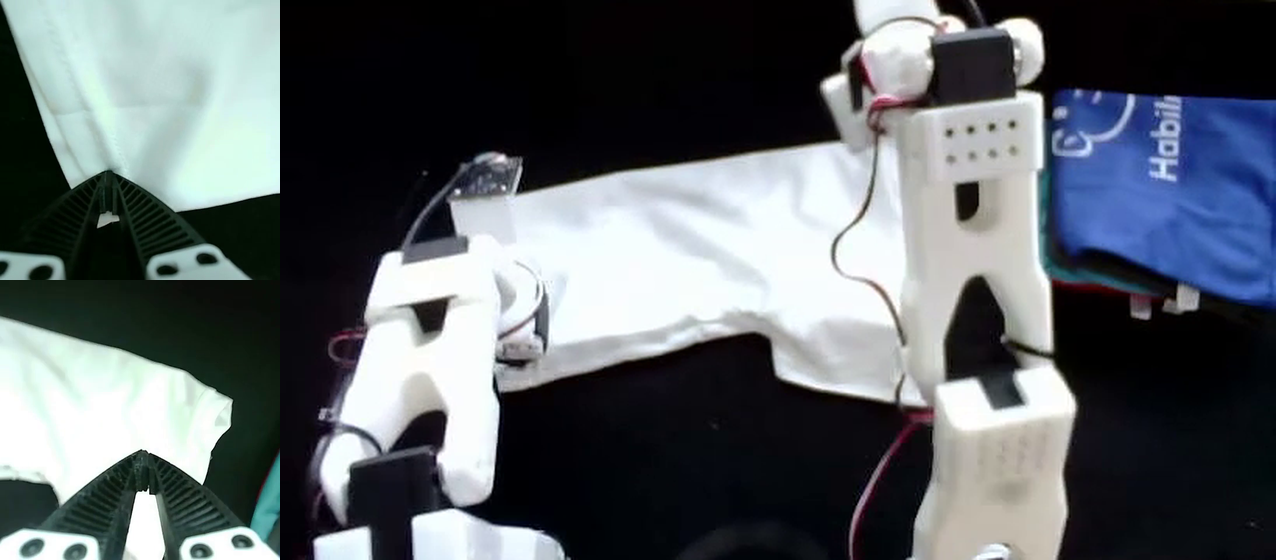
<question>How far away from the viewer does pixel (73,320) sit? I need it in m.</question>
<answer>0.285 metres</answer>
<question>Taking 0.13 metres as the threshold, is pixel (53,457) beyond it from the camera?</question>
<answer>Yes</answer>
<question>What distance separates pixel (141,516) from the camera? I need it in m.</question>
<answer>0.282 metres</answer>
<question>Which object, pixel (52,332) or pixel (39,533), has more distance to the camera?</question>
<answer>Pixel (52,332)</answer>
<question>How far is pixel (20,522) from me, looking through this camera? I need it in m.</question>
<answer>0.277 metres</answer>
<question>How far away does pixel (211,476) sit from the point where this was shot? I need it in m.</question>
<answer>0.287 metres</answer>
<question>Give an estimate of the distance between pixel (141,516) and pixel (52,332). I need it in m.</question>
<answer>0.215 metres</answer>
